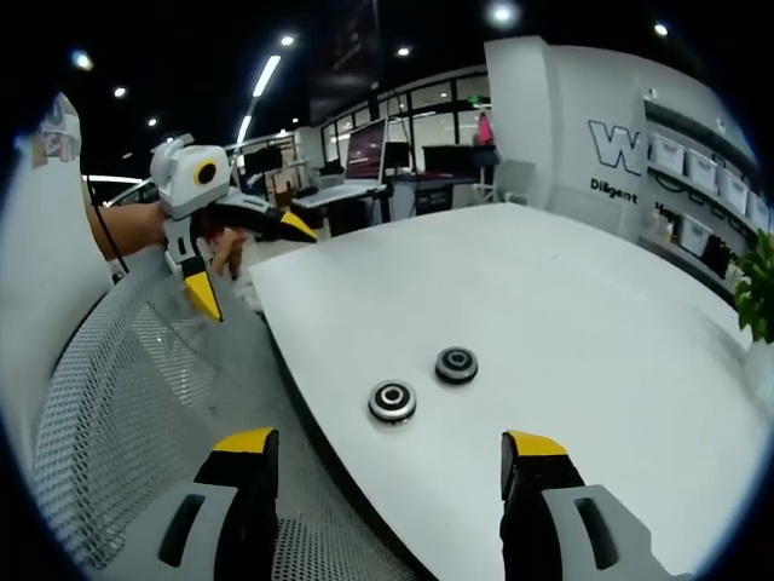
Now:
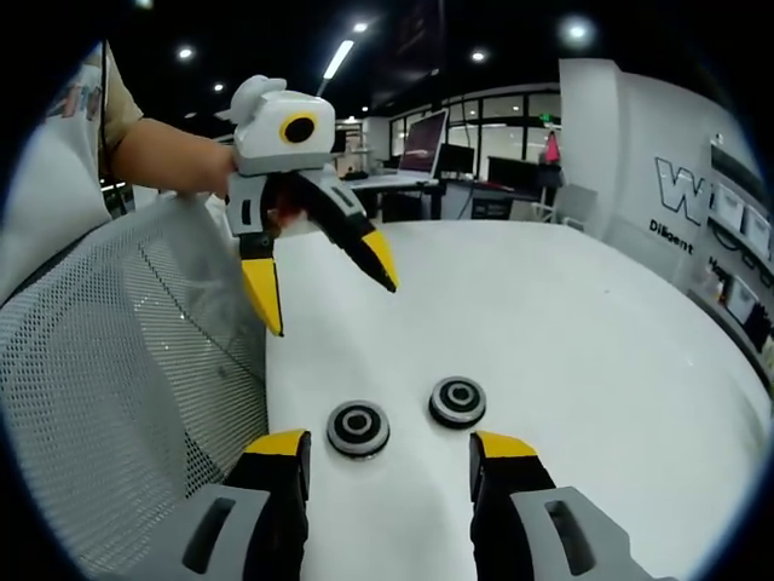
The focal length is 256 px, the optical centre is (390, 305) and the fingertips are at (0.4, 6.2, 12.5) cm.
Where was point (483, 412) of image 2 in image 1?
[476, 368]
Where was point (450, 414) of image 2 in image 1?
[454, 374]
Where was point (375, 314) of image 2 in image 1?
[354, 311]
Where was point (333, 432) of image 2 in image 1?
[375, 405]
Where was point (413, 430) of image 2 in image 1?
[428, 393]
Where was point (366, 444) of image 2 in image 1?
[402, 410]
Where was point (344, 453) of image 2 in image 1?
[385, 420]
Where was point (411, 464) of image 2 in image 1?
[434, 418]
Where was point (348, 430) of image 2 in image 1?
[387, 402]
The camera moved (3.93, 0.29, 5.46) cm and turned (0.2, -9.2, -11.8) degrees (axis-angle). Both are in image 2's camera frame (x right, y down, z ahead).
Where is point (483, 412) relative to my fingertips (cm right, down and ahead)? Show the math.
Same point in image 1: (476, 368)
Lens distortion: too large to triangulate
Depth by eye ~ 17.1 cm
Right of the camera ~ 6.9 cm
Down from the camera ~ 7.9 cm
Offset = (right, down, depth) - fingertips = (6.9, 7.9, 17.1) - (0.4, 6.2, 12.5) = (6.5, 1.7, 4.6) cm
Between the fingers? no
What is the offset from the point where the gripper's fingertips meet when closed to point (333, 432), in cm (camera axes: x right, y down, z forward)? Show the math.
Same point in image 1: (375, 405)
Lens distortion: large, but it has little effect on this depth
Without the rotation = (375, 405) rotated by (-0.2, 9.2, 11.8) degrees = (396, 405)
Disparity in x = 396 - 333 = 63 px
Pixels from centre = 396 - 390 = 6 px
Depth = (focal length * move right - pixels from centre * move ahead) / disparity = (256 * 3.93 - 6 * 5.46) / 63 = (1006.08 - 32.76) / 63 = 973.32 / 63 = 15.4 cm
Right of the camera ~ -3.9 cm
Down from the camera ~ 8.5 cm
Offset = (right, down, depth) - fingertips = (-3.9, 8.5, 15.4) - (0.4, 6.2, 12.5) = (-4.3, 2.3, 2.9) cm
Between the fingers? no
